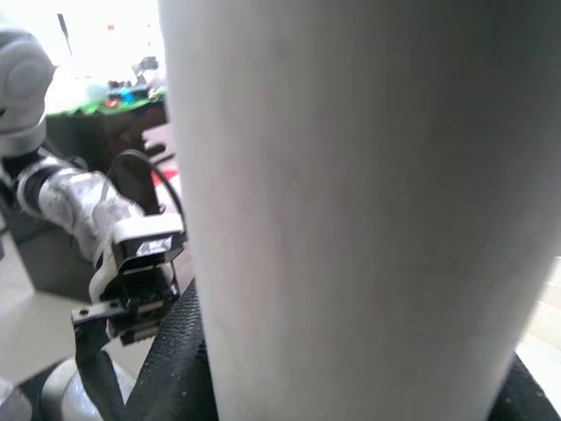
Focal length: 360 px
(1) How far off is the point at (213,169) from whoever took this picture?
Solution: 5.4 centimetres.
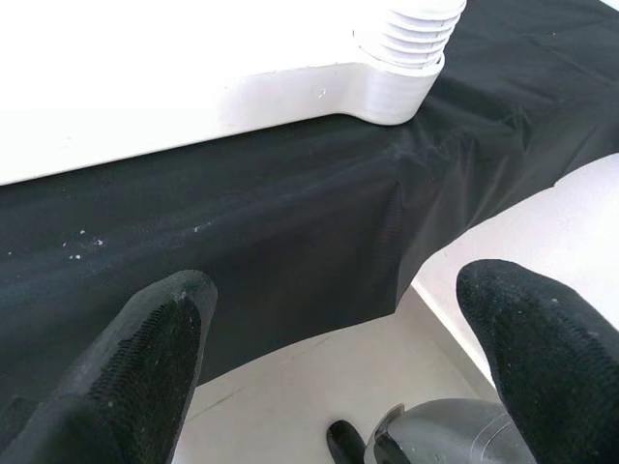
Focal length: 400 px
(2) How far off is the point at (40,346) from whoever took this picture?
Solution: 17.5 centimetres.
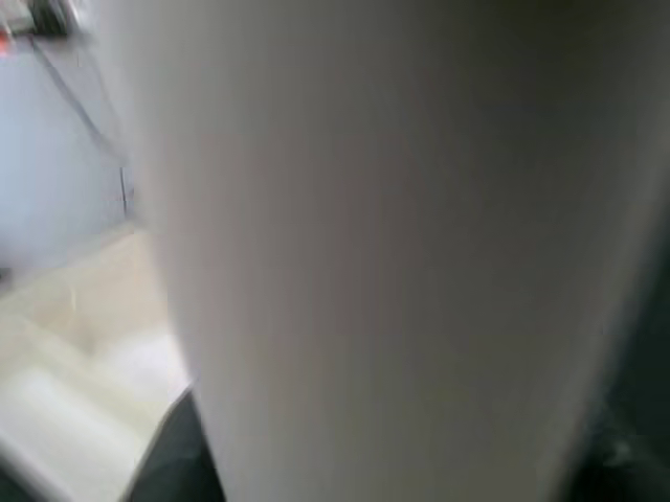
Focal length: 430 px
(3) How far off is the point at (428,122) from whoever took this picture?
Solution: 3.9 centimetres.
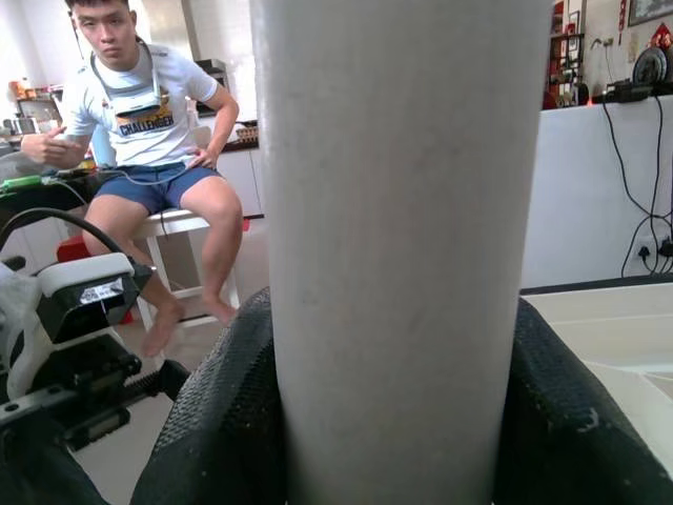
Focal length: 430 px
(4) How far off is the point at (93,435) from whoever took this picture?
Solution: 25.9 centimetres.
